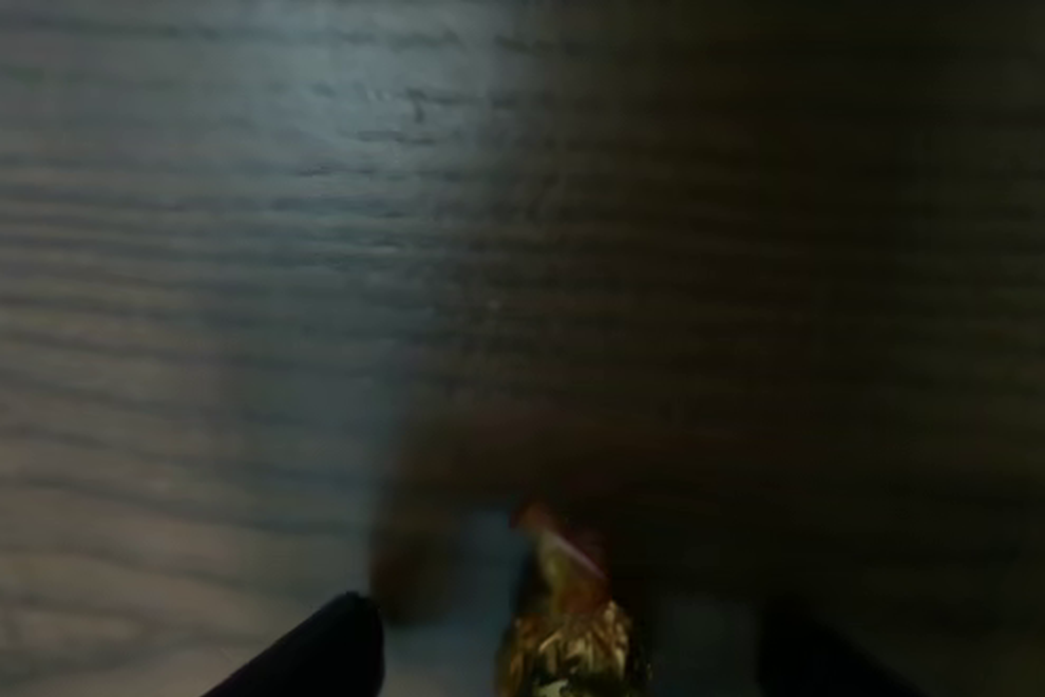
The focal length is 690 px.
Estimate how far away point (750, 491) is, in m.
0.089
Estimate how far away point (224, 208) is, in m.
0.080
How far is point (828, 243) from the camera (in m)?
0.078
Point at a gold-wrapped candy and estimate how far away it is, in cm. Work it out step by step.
Pixel: (571, 664)
Edge pixels: (507, 632), (634, 632)
Size in pixels = 634 - 507 = 127 px
True size ≈ 1.6 cm
Distance from the camera = focal length · true size / size in pixels = 690 · 1.6 / 127 = 8.7 cm
